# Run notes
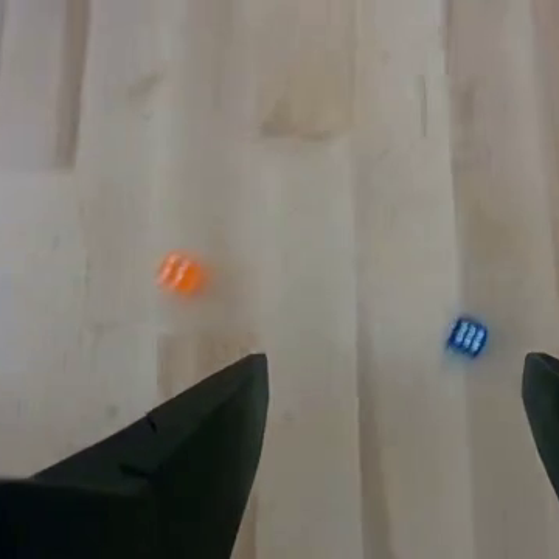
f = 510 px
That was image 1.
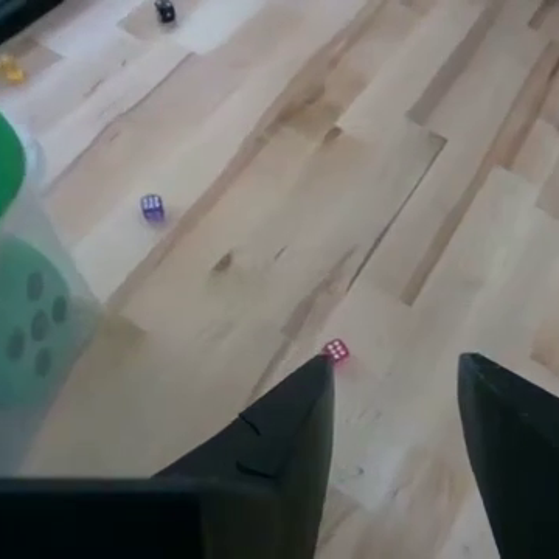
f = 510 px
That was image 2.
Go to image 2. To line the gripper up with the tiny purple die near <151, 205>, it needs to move 154 mm to the left.
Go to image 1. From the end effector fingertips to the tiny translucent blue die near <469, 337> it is 116 mm.
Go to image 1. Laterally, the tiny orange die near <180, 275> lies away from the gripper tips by 88 mm to the left.
